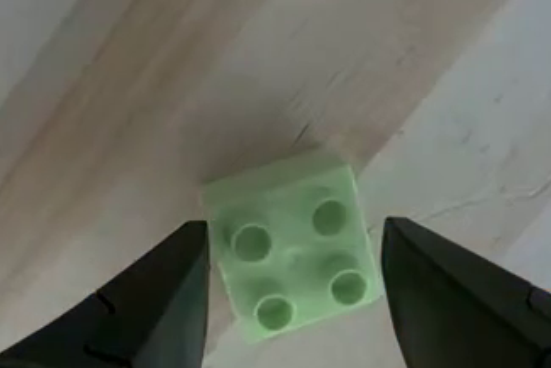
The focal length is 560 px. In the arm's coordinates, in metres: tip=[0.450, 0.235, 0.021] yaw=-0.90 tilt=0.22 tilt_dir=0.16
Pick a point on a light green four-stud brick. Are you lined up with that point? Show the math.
Light green four-stud brick: at (292, 267)
Where the gripper would land: (306, 246)
Error right in the image: about -0.002 m
Error up in the image: about -0.005 m
Image right, in the arm's axes = (cos(yaw), sin(yaw)) = (cos(-0.90), sin(-0.90)) = (0.622, -0.783)
Image up, in the arm's axes = (-sin(yaw), cos(yaw)) = (0.783, 0.622)
Move = error right * image right + error up * image up = -0.002 * (0.622, -0.783) + (-0.005) * (0.783, 0.622) = (-0.005, -0.002) m
Target = tip + move = (0.450, 0.235) + (-0.005, -0.002) = (0.445, 0.233) m
Length of the move = sqrt((-0.005)^2 + (-0.002)^2) = 0.005 m
Lined up (within 0.02 m)? 0.005 < 0.02, so yes
